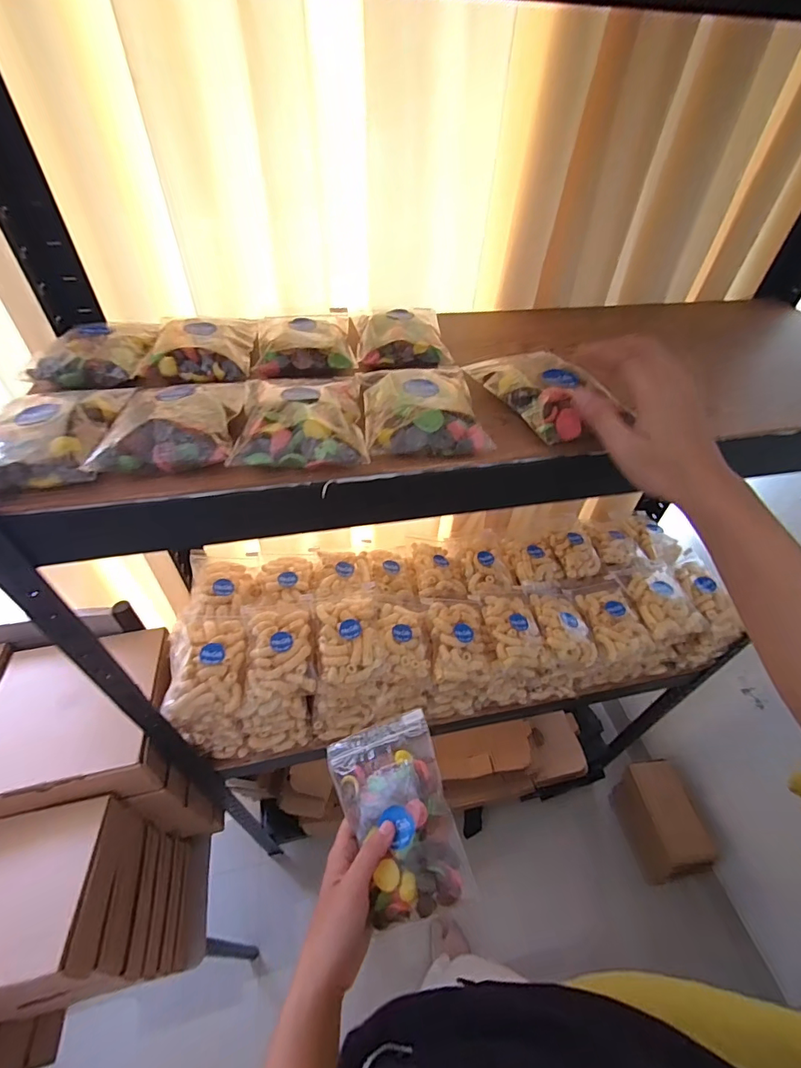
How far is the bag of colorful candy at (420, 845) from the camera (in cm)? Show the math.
Edge pixels: (374, 727), (427, 919)
Actual size ≈ 16.8 cm
Size in the image = √((427 - 374)² + (919 - 727)²) = 199 px
Focal length ≈ 440 px
Depth = focal length × actual size / size in the image = 440 × 16.8 / 199 = 37.1 cm
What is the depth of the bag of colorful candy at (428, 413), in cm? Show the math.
Edge pixels: (365, 435), (488, 435)
Actual size ≈ 9.8 cm
Size in the image = 488 - 365 = 123 px
Depth = focal length × actual size / size in the image = 440 × 9.8 / 123 = 35.1 cm
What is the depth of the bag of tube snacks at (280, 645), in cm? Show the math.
Edge pixels: (280, 604), (280, 696)
Actual size ≈ 12.3 cm
Size in the image = 696 - 604 = 92 px
Depth = focal length × actual size / size in the image = 440 × 12.3 / 92 = 58.8 cm
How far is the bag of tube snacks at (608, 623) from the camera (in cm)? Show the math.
Edge pixels: (602, 582), (640, 662)
Actual size ≈ 13.9 cm
Size in the image = √((640 - 602)² + (662 - 582)²) = 89 px
Depth = focal length × actual size / size in the image = 440 × 13.9 / 89 = 68.7 cm
